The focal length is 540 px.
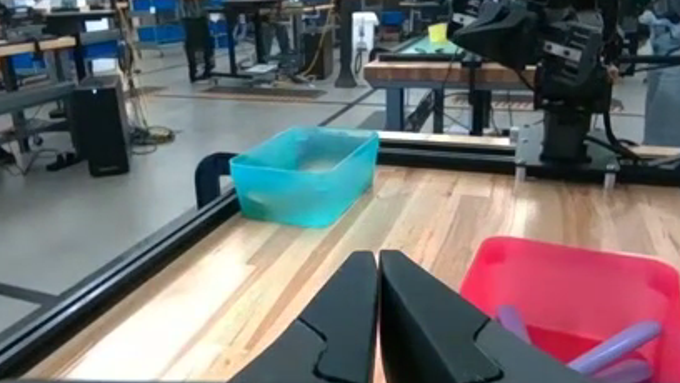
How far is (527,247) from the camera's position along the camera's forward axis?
1.294 ft

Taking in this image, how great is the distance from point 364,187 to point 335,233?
12.2 centimetres

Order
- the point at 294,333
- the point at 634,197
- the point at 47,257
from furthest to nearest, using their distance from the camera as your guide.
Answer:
the point at 47,257 → the point at 634,197 → the point at 294,333

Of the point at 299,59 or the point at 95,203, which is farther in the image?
the point at 299,59

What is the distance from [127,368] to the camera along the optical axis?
1.248ft

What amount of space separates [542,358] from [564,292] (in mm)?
359

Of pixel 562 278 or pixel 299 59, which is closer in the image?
pixel 562 278

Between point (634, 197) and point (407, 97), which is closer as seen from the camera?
point (634, 197)

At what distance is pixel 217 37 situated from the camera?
587.9 centimetres

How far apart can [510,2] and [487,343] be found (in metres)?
0.576

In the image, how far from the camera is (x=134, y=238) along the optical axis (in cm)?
269.5

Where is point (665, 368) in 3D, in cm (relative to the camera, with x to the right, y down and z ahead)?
(19.4, 10.6, 32.3)

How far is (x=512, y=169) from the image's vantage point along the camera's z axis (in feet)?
2.415

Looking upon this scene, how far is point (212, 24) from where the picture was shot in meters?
5.785

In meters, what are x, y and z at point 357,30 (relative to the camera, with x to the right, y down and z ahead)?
(0.158, -1.455, 4.866)

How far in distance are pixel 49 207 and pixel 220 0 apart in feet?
9.560

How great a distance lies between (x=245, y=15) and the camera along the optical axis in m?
5.477

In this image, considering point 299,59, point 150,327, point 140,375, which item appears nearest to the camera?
point 140,375

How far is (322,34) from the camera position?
5270 millimetres

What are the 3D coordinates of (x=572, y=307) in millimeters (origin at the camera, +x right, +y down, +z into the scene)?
(168, 84, 392)

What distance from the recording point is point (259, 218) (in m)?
0.620

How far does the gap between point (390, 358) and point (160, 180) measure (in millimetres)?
3601

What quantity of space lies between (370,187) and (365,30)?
4.359 metres
